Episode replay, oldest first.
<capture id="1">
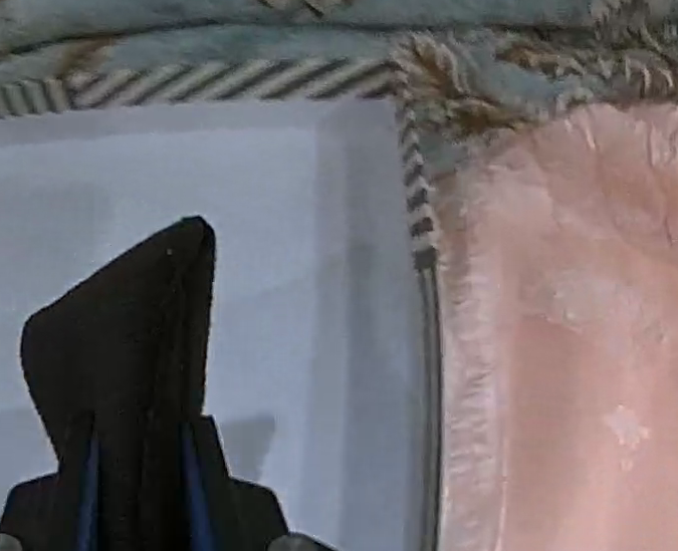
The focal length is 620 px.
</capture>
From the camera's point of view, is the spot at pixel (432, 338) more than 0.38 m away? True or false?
false
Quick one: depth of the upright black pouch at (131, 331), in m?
It's roughly 0.112 m from the lens.
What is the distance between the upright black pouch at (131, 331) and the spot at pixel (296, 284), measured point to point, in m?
Looks like 0.114 m.
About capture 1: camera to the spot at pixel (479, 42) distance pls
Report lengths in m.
The depth is 0.270 m.
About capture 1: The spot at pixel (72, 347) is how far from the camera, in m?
It's 0.116 m away.
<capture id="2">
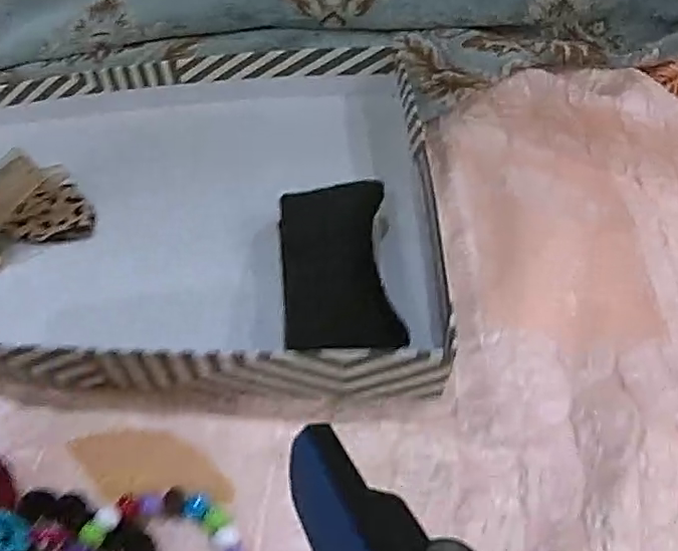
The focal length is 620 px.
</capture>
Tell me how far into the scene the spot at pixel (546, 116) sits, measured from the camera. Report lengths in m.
0.368 m.
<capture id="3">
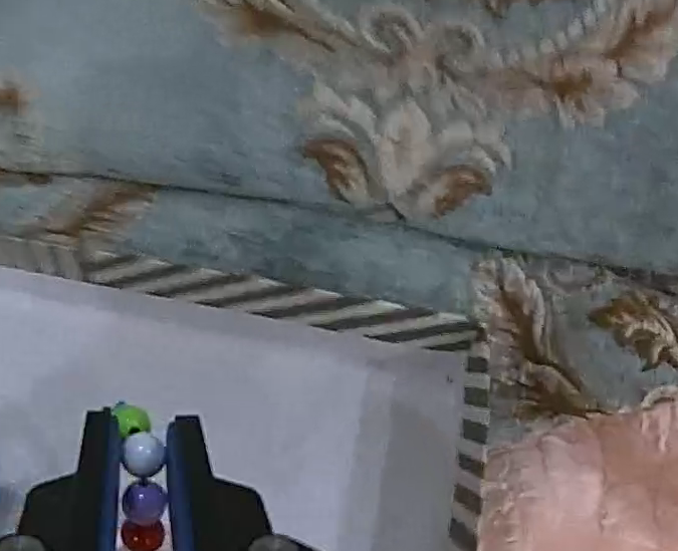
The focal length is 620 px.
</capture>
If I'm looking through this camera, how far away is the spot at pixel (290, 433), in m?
About 0.210 m from the camera.
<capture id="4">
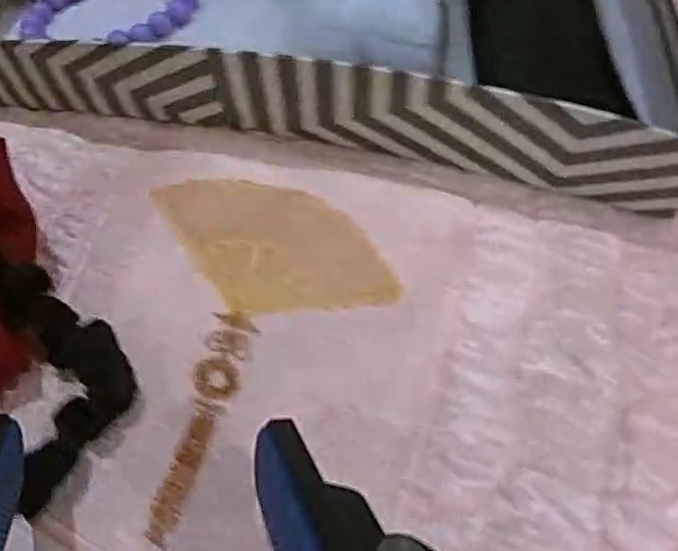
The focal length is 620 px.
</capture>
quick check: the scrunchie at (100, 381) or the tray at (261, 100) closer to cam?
The scrunchie is closest.
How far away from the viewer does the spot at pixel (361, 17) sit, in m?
0.174 m from the camera.
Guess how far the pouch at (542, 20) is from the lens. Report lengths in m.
It's about 0.177 m away.
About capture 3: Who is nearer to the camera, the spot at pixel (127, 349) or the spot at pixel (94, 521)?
The spot at pixel (94, 521) is nearer the lens.
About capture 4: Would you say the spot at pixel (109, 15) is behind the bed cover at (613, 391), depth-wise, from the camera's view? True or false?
true
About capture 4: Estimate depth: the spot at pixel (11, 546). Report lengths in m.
Looks like 0.119 m.
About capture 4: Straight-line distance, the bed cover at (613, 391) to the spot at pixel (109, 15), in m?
They're about 0.221 m apart.
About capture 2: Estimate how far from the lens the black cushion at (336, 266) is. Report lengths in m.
0.269 m or so.
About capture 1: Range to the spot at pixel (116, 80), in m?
Its depth is about 0.252 m.
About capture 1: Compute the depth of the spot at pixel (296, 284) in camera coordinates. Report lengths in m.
Depth: 0.223 m.
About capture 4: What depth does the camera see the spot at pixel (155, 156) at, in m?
The spot at pixel (155, 156) sits about 0.183 m away.
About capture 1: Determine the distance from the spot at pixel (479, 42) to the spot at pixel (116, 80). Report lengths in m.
About 0.169 m apart.
